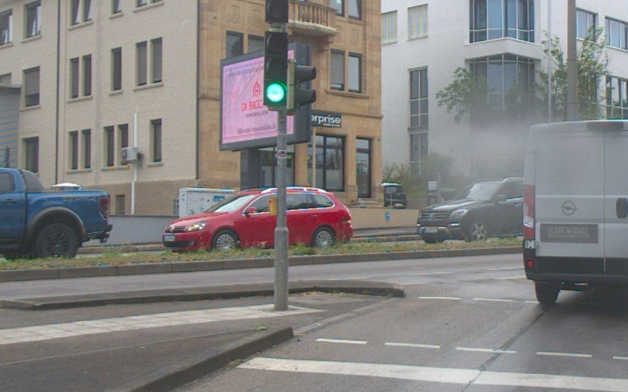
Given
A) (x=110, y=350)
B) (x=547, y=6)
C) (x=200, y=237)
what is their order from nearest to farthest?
(x=110, y=350) → (x=200, y=237) → (x=547, y=6)

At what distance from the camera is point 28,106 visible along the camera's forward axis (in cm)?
5271

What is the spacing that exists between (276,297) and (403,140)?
154 ft

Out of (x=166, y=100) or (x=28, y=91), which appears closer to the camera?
(x=166, y=100)

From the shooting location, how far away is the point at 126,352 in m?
8.14

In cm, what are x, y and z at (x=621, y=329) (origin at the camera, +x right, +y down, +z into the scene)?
(317, 132, 1037)

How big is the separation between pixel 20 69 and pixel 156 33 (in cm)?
1221

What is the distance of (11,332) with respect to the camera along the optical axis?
995 cm

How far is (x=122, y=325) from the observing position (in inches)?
403

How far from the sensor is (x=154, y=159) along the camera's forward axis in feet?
146

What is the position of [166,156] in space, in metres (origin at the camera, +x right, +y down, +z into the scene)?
(-6.07, -1.58, 43.59)

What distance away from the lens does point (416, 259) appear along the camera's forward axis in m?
20.4

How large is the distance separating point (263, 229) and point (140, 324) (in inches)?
495

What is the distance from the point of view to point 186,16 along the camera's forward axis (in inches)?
1680

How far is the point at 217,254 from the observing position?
19658mm

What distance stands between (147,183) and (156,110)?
9.72 ft

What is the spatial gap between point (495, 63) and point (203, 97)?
814 inches

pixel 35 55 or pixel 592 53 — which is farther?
pixel 592 53

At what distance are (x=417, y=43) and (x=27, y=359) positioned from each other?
5193 cm

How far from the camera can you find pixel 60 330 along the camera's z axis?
33.0 ft

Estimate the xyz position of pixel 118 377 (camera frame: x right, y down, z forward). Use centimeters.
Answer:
(-132, 118, 724)

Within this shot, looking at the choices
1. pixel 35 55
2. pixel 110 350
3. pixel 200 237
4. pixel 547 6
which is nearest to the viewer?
pixel 110 350

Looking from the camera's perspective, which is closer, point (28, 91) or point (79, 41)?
point (79, 41)
